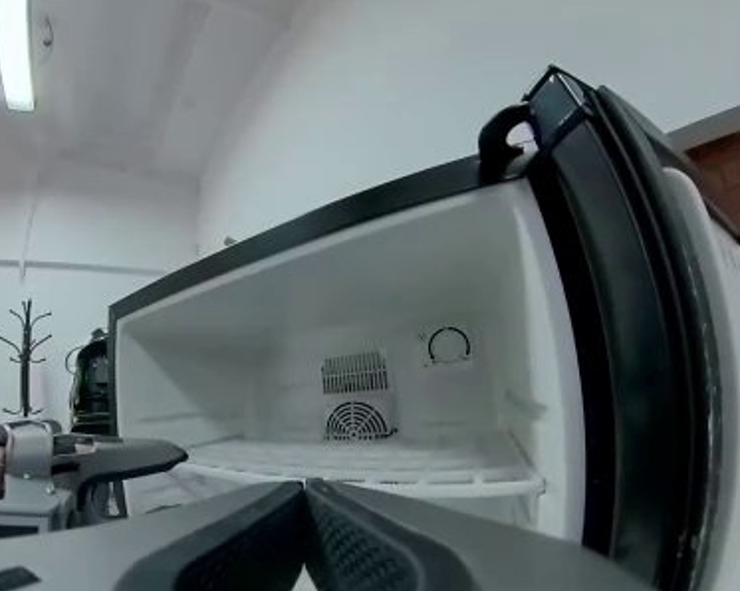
Quick one: depth of the shelf at (391, 469)?
about 20.5 cm

Quick one: depth of the surface at (314, 286)?
about 22.9 cm

Quick one: depth of the surface at (530, 282)?
about 14.9 cm

Quick one: depth of the surface at (48, 258)?
about 147.0 cm

Quick one: depth of the surface at (46, 145)?
about 150.7 cm

Quick one: depth of the surface at (308, 70)?
about 121.9 cm

Please report the distance between the lens and the surface at (96, 469).
about 11.4 cm

depth from camera for the surface at (70, 242)
about 161.8 cm

